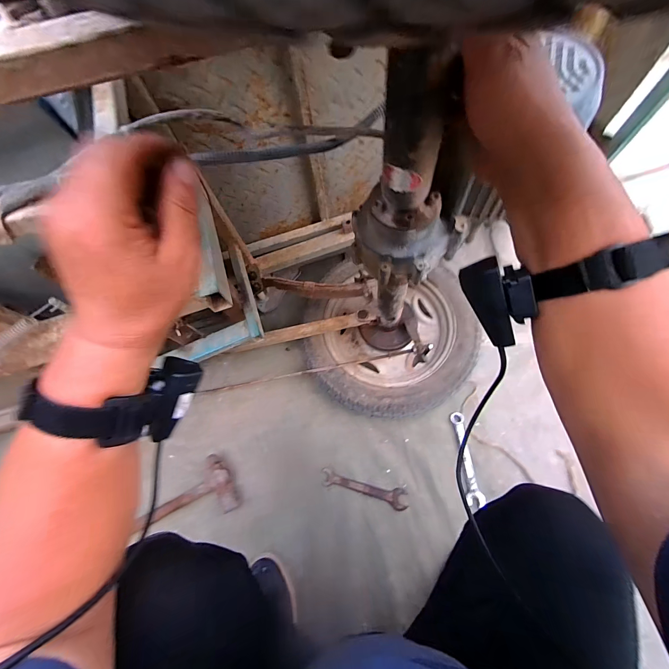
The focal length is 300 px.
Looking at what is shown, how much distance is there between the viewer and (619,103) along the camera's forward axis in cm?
57.8

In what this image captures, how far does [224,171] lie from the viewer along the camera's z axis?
636 mm

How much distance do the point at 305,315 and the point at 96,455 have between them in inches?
23.43

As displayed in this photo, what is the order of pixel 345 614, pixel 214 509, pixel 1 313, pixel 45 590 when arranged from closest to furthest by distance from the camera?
pixel 45 590 < pixel 1 313 < pixel 345 614 < pixel 214 509

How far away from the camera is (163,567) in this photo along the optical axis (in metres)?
0.32

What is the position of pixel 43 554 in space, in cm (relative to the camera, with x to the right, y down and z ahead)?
(-17.2, 13.0, 17.5)

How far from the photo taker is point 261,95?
1.698 feet

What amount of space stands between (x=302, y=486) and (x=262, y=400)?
21.9 cm

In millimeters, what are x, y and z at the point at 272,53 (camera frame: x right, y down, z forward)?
(-94, -423, 464)

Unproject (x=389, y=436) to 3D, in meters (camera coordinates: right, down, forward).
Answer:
(0.130, 0.242, 0.718)

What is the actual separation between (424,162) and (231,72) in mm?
390

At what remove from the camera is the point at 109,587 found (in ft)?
0.67

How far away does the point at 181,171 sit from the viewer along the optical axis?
186mm

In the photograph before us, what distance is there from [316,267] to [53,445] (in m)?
0.82

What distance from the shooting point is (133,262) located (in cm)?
17.2

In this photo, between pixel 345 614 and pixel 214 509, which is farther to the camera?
pixel 214 509

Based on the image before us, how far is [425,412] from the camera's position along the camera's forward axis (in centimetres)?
68.5

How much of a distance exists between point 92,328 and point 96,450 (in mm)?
83

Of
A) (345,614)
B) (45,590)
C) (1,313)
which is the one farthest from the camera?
(345,614)

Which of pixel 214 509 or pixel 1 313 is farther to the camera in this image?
pixel 214 509

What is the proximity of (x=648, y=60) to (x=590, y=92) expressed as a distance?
1.503ft

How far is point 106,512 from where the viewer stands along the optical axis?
0.21 m

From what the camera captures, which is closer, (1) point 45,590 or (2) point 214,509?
(1) point 45,590
